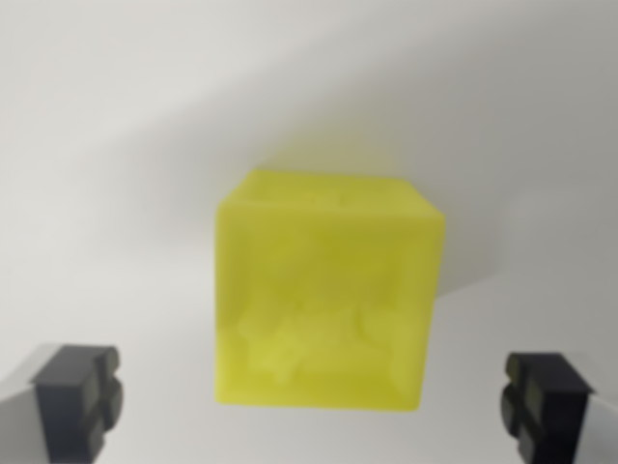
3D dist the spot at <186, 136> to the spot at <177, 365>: 0.088 meters
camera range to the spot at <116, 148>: 0.165 meters
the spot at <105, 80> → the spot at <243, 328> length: 0.095 meters
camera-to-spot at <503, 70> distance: 0.158 meters
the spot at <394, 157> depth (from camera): 0.165 meters
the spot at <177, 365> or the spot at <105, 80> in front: The spot at <105, 80>
